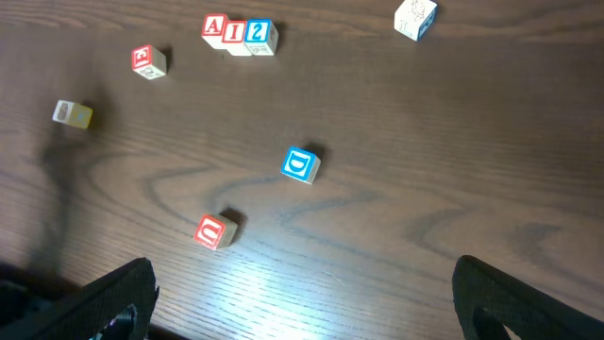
> What is the projected distance from the fingertips to the block at 300,164 along the approach direction? Use a full sentence.
The axial distance from the jaws to the block at 300,164 is 21.7 cm.
> With a tolerance of 3 cm, is the gripper pointed at the block at 300,164? Return a boolean.
false
